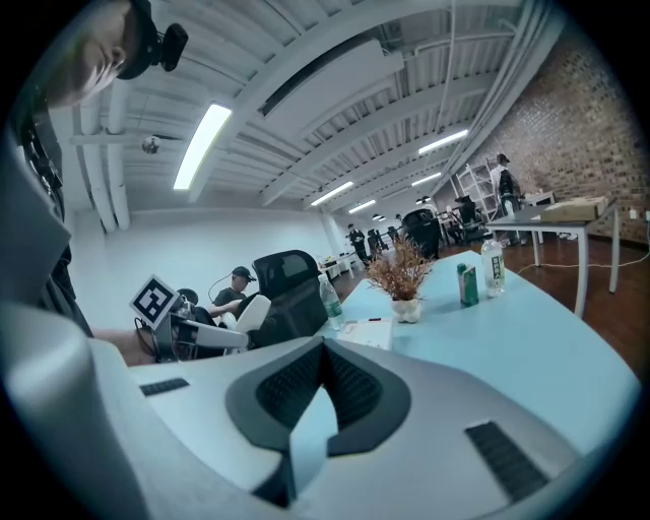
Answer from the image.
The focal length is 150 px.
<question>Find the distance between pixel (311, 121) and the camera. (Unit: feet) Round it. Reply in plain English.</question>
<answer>6 ft from the camera.</answer>
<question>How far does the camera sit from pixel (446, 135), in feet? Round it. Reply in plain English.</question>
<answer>Approximately 8 ft.</answer>
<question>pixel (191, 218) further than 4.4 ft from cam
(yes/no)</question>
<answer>Yes.</answer>
